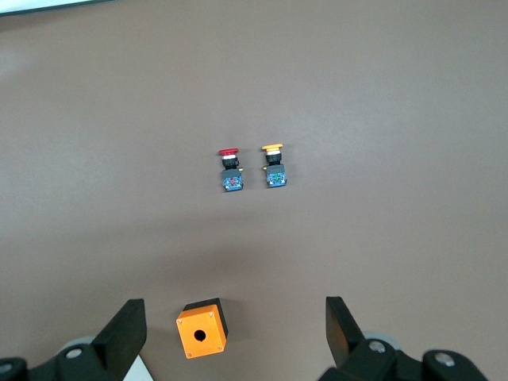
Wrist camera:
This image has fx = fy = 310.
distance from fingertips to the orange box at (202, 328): 0.439 m
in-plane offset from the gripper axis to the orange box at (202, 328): 0.083 m left and 0.230 m down
